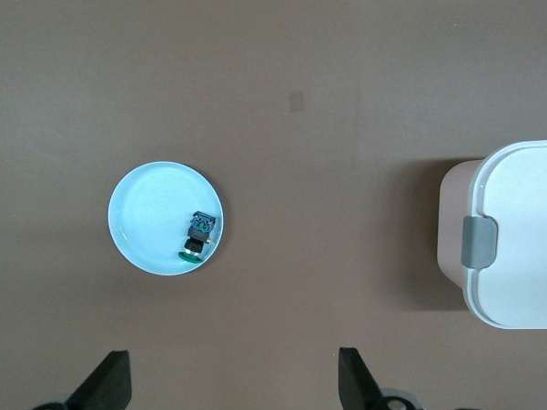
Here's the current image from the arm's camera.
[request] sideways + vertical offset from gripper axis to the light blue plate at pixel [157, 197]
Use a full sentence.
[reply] To center the light blue plate at pixel [157, 197] on the tool axis, the gripper moves 15.3 centimetres left and 6.6 centimetres up.
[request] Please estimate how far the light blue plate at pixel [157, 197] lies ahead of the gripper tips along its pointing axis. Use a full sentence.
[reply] Along the tool axis, the light blue plate at pixel [157, 197] sits beyond the tool tip by 41.2 centimetres.
